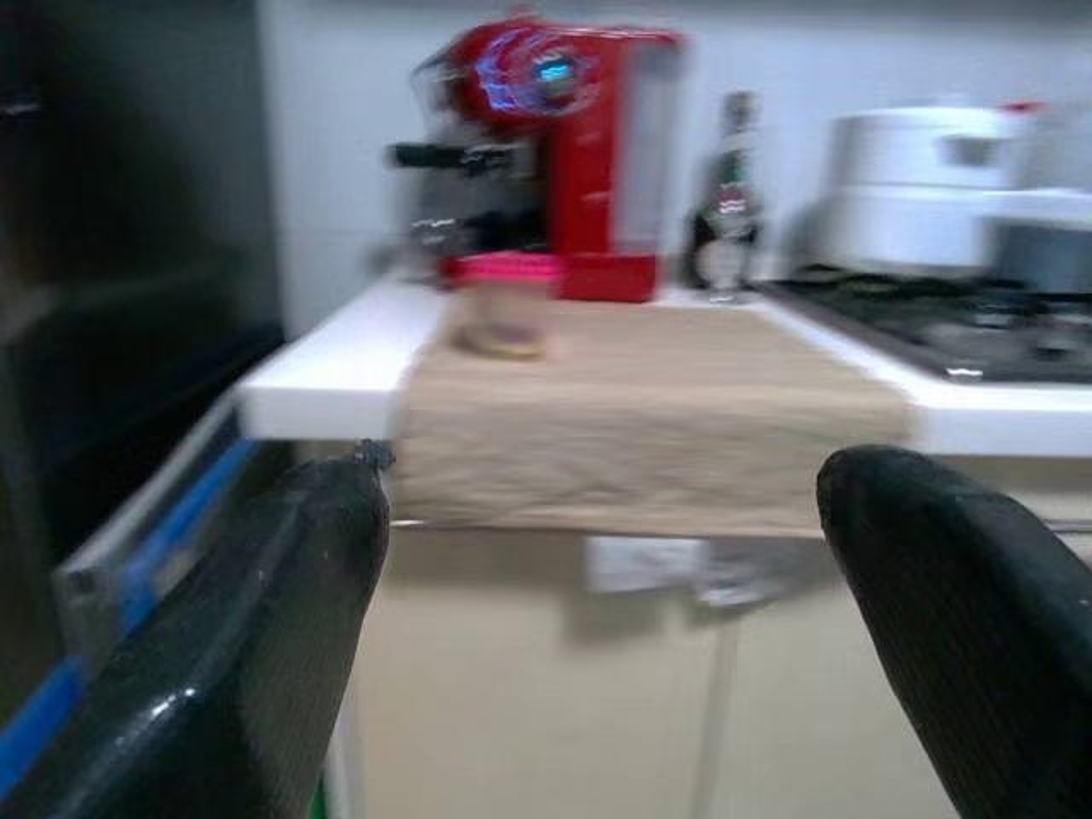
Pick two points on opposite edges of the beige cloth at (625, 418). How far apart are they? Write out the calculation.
True size ≈ 32.3 cm
Endpoints: (397, 409), (914, 431)
Size in the image = √((914 - 397)² + (431 - 409)²) = 517 px
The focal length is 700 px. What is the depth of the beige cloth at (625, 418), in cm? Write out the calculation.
Depth = focal length × true size / size in the image = 700 × 32.3 / 517 = 43.7 cm
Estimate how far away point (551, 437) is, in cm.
41.7
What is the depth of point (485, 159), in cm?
73.2
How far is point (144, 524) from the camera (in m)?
0.407
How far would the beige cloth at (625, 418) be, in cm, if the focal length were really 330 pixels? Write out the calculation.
Depth = focal length × true size / size in the image = 330 × 32.3 / 517 = 20.6 cm
